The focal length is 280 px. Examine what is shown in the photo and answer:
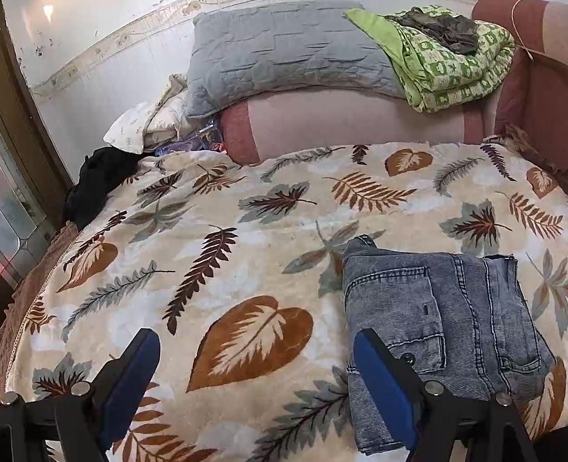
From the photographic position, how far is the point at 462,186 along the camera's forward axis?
1.600 ft

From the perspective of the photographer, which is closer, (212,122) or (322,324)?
(322,324)

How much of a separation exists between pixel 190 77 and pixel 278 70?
0.252m

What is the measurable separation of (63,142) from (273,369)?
4.524 feet

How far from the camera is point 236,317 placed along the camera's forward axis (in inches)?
13.14

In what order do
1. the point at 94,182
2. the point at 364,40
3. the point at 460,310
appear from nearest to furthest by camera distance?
the point at 460,310 → the point at 364,40 → the point at 94,182

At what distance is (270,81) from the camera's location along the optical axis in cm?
65.1

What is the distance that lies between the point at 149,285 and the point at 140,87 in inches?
35.43

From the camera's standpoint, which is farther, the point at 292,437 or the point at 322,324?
the point at 322,324

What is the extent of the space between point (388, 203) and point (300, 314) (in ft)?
0.914

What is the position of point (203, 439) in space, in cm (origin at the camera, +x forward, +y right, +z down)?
(21.2, -7.7, 21.2)

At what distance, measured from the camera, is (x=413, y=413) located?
0.060m

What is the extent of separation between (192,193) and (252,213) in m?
0.192

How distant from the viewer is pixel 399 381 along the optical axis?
0.245ft

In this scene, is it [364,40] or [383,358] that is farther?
[364,40]

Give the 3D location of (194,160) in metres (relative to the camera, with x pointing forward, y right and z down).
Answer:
(0.728, -0.246, -0.202)

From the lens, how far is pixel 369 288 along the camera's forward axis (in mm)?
281

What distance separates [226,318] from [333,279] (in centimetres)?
15.2

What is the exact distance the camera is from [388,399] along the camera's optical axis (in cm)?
7.6

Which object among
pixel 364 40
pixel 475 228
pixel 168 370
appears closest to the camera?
pixel 168 370

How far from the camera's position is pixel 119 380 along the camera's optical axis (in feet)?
0.201

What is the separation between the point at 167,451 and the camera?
203 mm

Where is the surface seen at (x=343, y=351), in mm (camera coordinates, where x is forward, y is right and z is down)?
(275, 68, 129)
